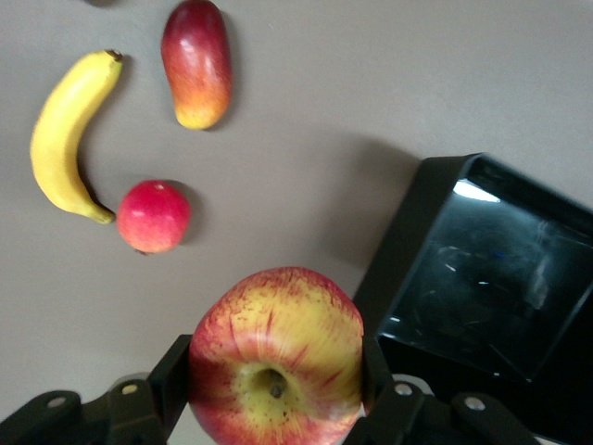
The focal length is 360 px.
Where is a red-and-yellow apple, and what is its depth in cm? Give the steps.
Position in the image: (155, 210)
Opposite edges: (137, 249), (169, 184)
Apparent size = √((169 − 137)² + (249 − 184)²) = 72 px
Real size ≈ 7.8 cm
Distance = focal length × real size ÷ apparent size = 360 × 7.8 ÷ 72 = 39.0 cm
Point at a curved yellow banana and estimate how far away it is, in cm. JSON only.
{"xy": [81, 92], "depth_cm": 35.8}
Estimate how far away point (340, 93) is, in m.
0.403
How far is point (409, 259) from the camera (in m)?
0.344
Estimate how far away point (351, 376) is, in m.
0.125
